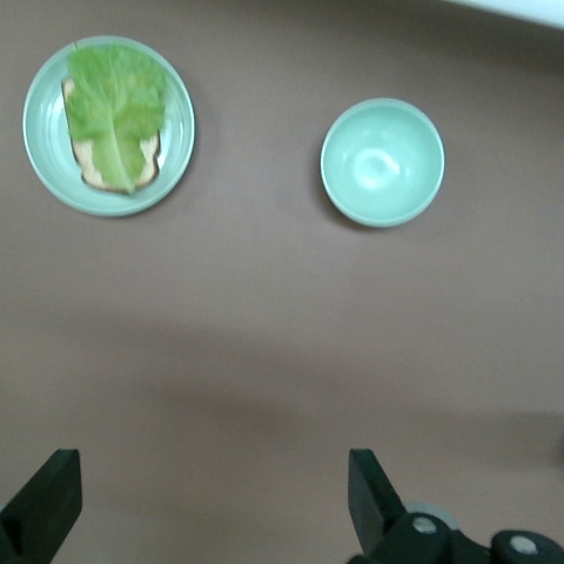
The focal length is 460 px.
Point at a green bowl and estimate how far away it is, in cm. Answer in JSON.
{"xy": [383, 153], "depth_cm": 53.2}
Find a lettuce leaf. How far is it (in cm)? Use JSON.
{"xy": [114, 106], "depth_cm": 51.2}
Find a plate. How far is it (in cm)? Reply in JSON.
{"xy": [44, 120], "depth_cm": 53.3}
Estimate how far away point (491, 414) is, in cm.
57.1
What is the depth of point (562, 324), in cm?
56.0
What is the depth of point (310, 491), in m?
0.583
